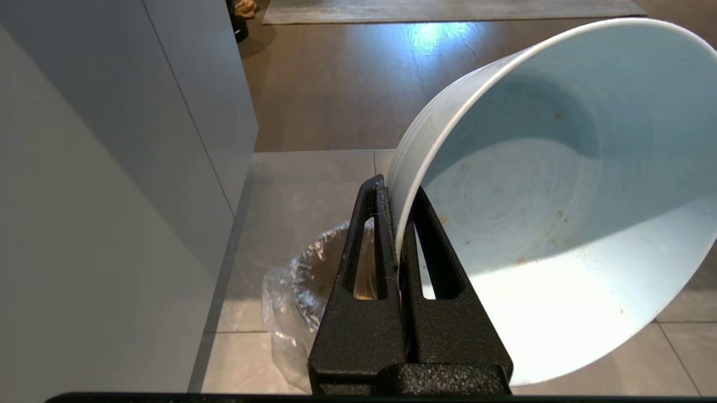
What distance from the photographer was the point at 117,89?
0.451 meters

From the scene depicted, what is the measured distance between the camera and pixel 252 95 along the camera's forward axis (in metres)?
1.394

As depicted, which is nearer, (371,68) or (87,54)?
(87,54)

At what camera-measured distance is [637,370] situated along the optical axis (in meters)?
0.716

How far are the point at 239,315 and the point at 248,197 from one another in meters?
0.354

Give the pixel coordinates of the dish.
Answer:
[560,212]

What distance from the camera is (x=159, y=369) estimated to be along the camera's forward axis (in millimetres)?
536

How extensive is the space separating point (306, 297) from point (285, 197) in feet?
1.790

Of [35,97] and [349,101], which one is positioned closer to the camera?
[35,97]

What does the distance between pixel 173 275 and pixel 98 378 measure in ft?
0.628

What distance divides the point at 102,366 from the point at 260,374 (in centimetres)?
36.5

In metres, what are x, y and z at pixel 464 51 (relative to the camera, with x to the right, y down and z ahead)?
(0.467, -0.689, 1.611)

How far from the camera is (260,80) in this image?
4.834ft

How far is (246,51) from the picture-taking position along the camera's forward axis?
5.401ft

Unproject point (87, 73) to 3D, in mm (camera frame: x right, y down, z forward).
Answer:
(-303, -148, 401)

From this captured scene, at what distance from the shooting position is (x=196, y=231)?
667mm

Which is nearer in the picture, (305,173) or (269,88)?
(305,173)

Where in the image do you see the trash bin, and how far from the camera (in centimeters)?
(297, 313), 51.4 centimeters

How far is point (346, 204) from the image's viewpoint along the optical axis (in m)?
1.004
